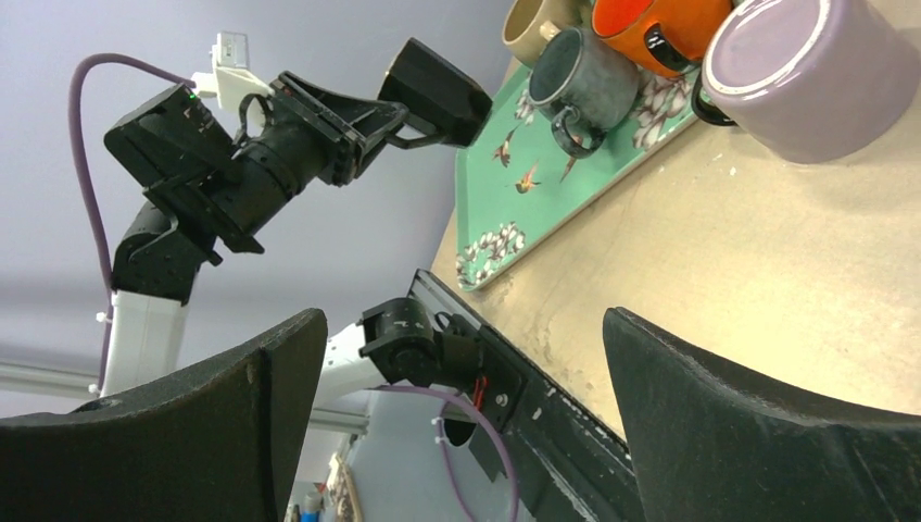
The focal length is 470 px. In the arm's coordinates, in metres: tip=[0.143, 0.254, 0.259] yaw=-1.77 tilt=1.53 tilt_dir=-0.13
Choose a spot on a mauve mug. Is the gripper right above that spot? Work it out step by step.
Mauve mug: at (810, 75)
Going straight down, the gripper lands at: (848, 428)
Error right in the image ≈ 0.084 m (measured in the arm's xy plane; from this camera angle, the point appears left of the landing spot)
Error up in the image ≈ 0.156 m
Image right, in the arm's axes = (cos(yaw), sin(yaw)) = (cos(-1.77), sin(-1.77)) = (-0.198, -0.980)
Image up, in the arm's axes = (-sin(yaw), cos(yaw)) = (0.980, -0.198)
Move = error right * image right + error up * image up = 0.084 * (-0.198, -0.980) + 0.156 * (0.980, -0.198) = (0.136, -0.113) m
Goal = tip + move = (0.143, 0.254) + (0.136, -0.113) = (0.279, 0.141) m
Length of the move = sqrt(0.136^2 + (-0.113)^2) = 0.177 m
Lined up (within 0.02 m)? 0.177 >= 0.02, so no
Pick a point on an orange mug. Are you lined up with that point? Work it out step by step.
Orange mug: at (660, 32)
Going straight down, the gripper lands at: (848, 428)
Error right in the image ≈ 0.024 m (measured in the arm's xy plane; from this camera angle, the point appears left of the landing spot)
Error up in the image ≈ 0.283 m
Image right, in the arm's axes = (cos(yaw), sin(yaw)) = (cos(-1.77), sin(-1.77)) = (-0.198, -0.980)
Image up, in the arm's axes = (-sin(yaw), cos(yaw)) = (0.980, -0.198)
Move = error right * image right + error up * image up = 0.024 * (-0.198, -0.980) + 0.283 * (0.980, -0.198) = (0.273, -0.080) m
Goal = tip + move = (0.143, 0.254) + (0.273, -0.080) = (0.416, 0.174) m
Length of the move = sqrt(0.273^2 + (-0.080)^2) = 0.284 m
Lined up (within 0.02 m)? 0.284 >= 0.02, so no
